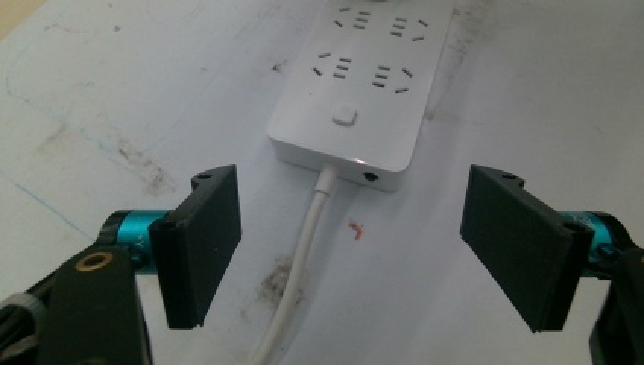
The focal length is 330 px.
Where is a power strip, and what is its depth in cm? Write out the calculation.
Location: (347, 117)
Opposite edges: (299, 60), (427, 98)
Size in the image = √((427 - 299)² + (98 - 60)²) = 134 px
Actual size ≈ 8.4 cm
Distance = focal length · actual size / size in the image = 330 · 8.4 / 134 = 20.7 cm
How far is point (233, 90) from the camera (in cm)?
24.6
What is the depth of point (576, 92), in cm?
21.8
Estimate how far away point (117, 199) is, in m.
0.22
